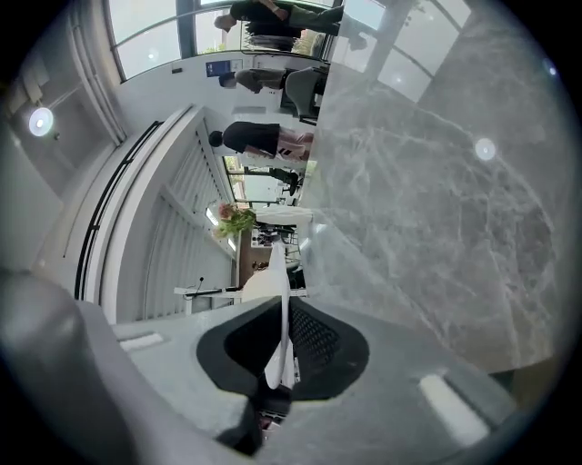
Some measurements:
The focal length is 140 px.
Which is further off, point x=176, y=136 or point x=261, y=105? Looks like point x=261, y=105.
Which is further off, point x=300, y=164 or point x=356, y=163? Looks like point x=300, y=164.
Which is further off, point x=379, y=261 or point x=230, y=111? Looks like point x=230, y=111.
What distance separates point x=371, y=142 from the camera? 0.20 m, roughly.
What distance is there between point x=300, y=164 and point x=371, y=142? 3.46 m
